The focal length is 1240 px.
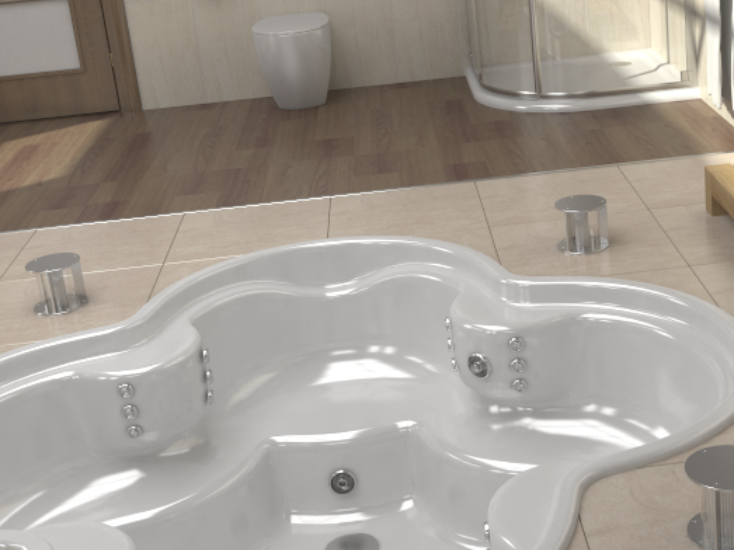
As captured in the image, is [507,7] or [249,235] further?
[507,7]

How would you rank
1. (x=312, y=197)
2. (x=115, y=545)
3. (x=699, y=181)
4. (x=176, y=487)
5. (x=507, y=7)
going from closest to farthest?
(x=115, y=545) < (x=176, y=487) < (x=699, y=181) < (x=312, y=197) < (x=507, y=7)

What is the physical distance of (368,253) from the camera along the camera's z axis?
3.80m

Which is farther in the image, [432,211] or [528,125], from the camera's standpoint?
[528,125]

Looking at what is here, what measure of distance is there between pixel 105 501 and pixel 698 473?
1.76 metres

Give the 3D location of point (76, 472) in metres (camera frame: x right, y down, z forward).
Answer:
(-0.76, 0.51, 3.37)

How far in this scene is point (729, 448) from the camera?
218 cm

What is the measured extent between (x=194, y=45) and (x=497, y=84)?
4.90ft

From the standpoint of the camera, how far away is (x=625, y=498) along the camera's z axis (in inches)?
91.3

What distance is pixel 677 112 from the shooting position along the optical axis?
482 centimetres

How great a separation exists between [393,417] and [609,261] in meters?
0.76

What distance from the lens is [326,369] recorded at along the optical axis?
385 centimetres

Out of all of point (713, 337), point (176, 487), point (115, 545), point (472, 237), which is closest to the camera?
point (115, 545)

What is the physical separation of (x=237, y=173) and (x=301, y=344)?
1091mm

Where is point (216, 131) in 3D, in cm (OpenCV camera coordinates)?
(-64, -62, 537)

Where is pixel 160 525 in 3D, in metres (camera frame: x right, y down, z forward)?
(-0.52, 0.64, 3.29)

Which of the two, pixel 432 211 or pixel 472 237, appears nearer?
pixel 472 237

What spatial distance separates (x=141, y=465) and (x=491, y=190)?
1.49 metres

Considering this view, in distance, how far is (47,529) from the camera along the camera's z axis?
2.59m

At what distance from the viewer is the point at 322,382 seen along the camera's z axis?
3826mm

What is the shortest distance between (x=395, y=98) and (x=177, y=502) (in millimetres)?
2725

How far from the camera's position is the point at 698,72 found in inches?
196

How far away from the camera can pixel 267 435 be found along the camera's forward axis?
358cm
